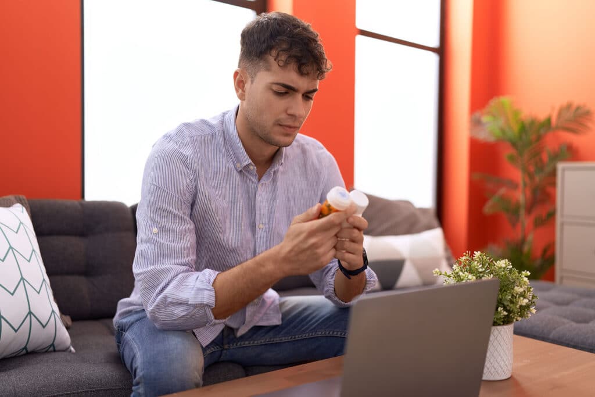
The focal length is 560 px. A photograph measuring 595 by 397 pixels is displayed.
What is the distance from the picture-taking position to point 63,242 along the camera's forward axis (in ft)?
6.78

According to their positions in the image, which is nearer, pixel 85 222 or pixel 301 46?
pixel 301 46

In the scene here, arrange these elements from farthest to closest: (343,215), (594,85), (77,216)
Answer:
(594,85) > (77,216) > (343,215)

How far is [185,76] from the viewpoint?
3.12m

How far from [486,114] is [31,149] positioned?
3.18m

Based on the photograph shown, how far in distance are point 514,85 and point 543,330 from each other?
3033mm

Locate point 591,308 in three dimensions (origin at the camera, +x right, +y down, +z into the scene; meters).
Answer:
(1.23, 0.46, 2.35)

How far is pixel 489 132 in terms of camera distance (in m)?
4.16

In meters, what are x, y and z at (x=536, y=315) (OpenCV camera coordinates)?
(0.92, 0.45, 2.16)

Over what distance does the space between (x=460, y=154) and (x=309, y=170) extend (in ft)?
10.1

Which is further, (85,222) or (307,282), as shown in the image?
(307,282)

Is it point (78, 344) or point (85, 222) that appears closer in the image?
point (78, 344)

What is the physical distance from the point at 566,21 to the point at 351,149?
2042mm

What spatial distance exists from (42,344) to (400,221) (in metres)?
1.80

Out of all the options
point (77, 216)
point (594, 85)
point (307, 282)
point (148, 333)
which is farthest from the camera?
point (594, 85)

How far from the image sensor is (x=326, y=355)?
5.30 feet

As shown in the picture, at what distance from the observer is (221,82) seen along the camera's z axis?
326 centimetres

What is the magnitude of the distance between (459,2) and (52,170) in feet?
11.4

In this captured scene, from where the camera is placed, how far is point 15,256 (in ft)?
5.33

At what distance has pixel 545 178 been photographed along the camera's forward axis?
13.5ft

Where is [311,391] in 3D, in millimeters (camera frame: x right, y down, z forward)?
(27, 380, 1104)

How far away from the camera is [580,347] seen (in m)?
1.88

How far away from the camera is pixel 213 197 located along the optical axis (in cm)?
151
